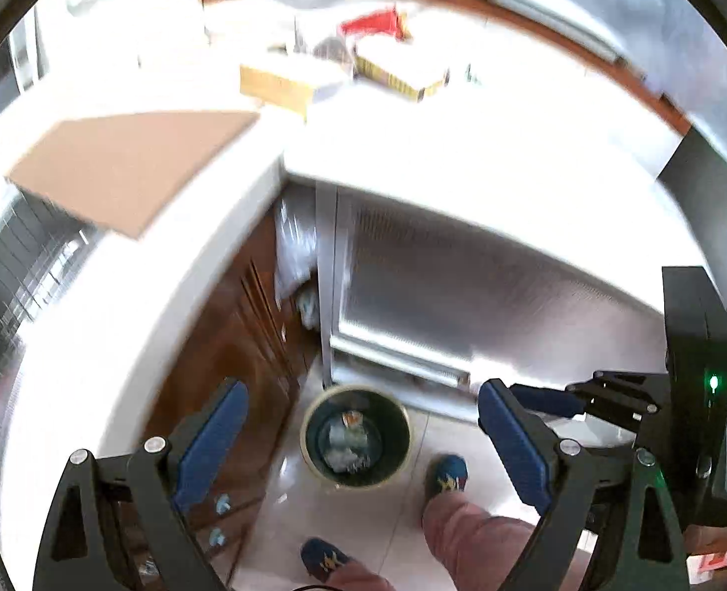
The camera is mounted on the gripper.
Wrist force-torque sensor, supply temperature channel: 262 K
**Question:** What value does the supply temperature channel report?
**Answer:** 262 K

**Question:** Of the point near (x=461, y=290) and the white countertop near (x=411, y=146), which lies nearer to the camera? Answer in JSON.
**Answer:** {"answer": "white countertop"}

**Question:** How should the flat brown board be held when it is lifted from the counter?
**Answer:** Firmly, by its edges.

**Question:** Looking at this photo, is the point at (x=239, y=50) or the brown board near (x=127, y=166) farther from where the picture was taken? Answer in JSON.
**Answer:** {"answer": "point at (x=239, y=50)"}

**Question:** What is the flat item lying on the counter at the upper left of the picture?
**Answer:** It is a flat brown board.

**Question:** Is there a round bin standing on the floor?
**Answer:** Yes, there is.

